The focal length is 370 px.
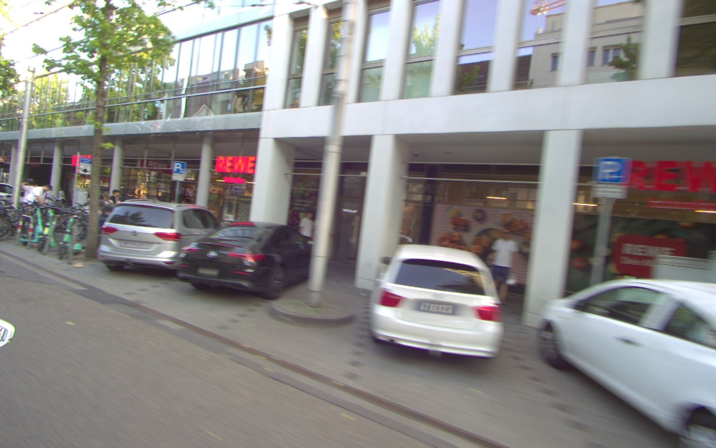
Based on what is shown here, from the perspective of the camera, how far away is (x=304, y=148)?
470 inches

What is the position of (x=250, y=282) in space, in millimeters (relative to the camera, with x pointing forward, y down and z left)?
(6471, 823, 1925)

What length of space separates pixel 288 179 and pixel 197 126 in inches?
169

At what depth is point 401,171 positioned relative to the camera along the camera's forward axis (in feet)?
31.5

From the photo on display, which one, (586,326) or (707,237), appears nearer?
(586,326)

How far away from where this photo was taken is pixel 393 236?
378 inches

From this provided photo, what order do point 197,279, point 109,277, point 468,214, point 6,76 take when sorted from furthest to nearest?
point 6,76, point 468,214, point 109,277, point 197,279

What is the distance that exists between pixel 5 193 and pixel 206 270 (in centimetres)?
1734

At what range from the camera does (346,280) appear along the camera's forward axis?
1031 cm

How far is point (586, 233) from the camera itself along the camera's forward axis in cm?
1006

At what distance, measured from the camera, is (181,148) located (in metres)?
16.1

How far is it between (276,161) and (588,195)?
29.6 ft

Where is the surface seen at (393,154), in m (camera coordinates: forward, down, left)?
(9.16, -1.92, -0.85)

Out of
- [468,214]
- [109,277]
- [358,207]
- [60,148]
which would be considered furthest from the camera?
[60,148]

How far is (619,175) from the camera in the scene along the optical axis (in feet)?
20.7

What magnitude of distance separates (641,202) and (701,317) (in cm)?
764

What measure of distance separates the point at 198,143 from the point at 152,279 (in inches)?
328

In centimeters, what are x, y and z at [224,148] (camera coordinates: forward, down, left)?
(1477, -332, 542)

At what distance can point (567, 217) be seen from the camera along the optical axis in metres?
7.09

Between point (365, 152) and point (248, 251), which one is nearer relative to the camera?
point (248, 251)

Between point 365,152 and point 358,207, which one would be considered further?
point 358,207

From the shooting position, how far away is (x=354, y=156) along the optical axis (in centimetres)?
1276

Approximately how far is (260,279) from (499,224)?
25.2 feet
